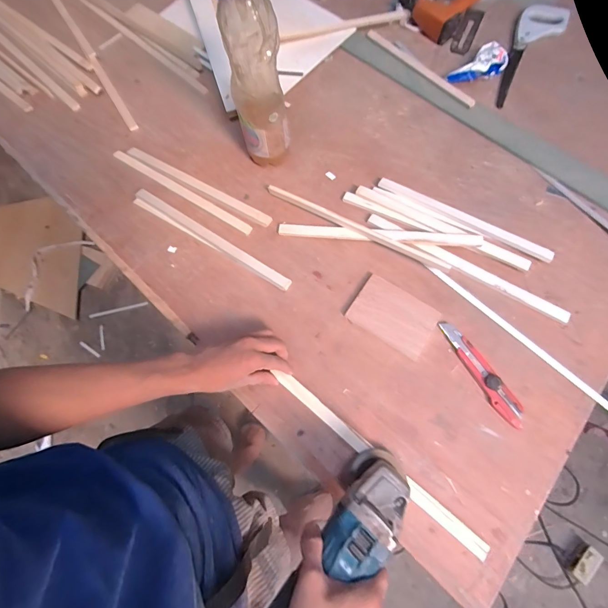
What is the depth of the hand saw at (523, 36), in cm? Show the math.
Opposite edges: (570, 11), (495, 103)
Physical span across the view ≈ 27.7 cm
Span in the image = √((570 − 495)² + (103 − 11)²) = 119 px
Focal length ≈ 340 px
Distance from the camera = focal length × physical span ÷ span in the image = 340 × 27.7 ÷ 119 = 79.1 cm
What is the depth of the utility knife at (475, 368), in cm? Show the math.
Opposite edges: (439, 322), (521, 425)
Physical span across the view ≈ 19.4 cm
Span in the image = √((521 − 439)² + (425 − 322)²) = 132 px
Distance from the camera = focal length × physical span ÷ span in the image = 340 × 19.4 ÷ 132 = 50.0 cm
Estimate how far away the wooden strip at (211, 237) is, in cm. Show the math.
Opposite edges: (135, 194), (290, 285)
Physical span across the view ≈ 33.5 cm
Span in the image = √((290 − 135)² + (285 − 194)²) = 180 px
Distance from the camera = focal length × physical span ÷ span in the image = 340 × 33.5 ÷ 180 = 63.3 cm
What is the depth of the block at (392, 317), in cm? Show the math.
Opposite edges: (357, 293), (431, 339)
Physical span across the view ≈ 14.1 cm
Span in the image = √((431 − 357)² + (339 − 293)²) = 87 px
Distance from the camera = focal length × physical span ÷ span in the image = 340 × 14.1 ÷ 87 = 55.1 cm
